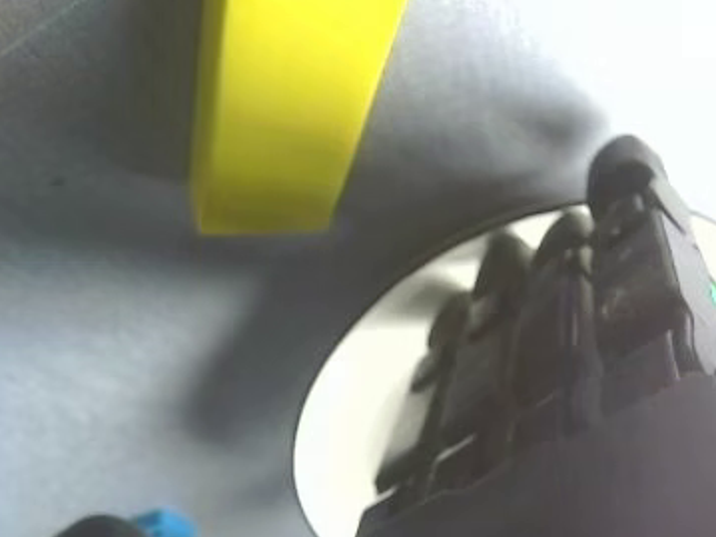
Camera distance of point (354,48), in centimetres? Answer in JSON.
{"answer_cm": 12.0}
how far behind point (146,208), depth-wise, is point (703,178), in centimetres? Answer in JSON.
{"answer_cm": 5.7}
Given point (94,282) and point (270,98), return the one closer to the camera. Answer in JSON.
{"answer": "point (270,98)"}
